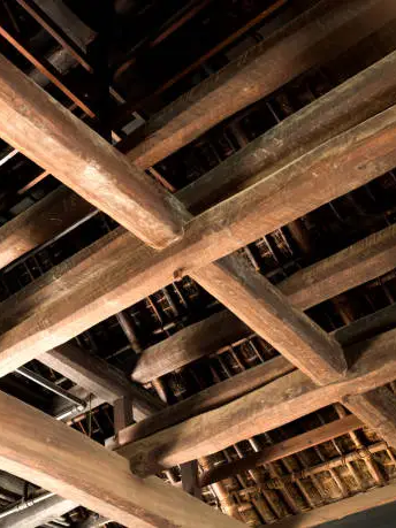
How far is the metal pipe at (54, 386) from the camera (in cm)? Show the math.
Edge pixels: (18, 369), (85, 405)
True size ≈ 41.3 cm
Size in the image = √((85 - 18)² + (405 - 369)²) = 76 px
Focal length ≈ 710 px
Depth = focal length · true size / size in the image = 710 · 41.3 / 76 = 385.8 cm
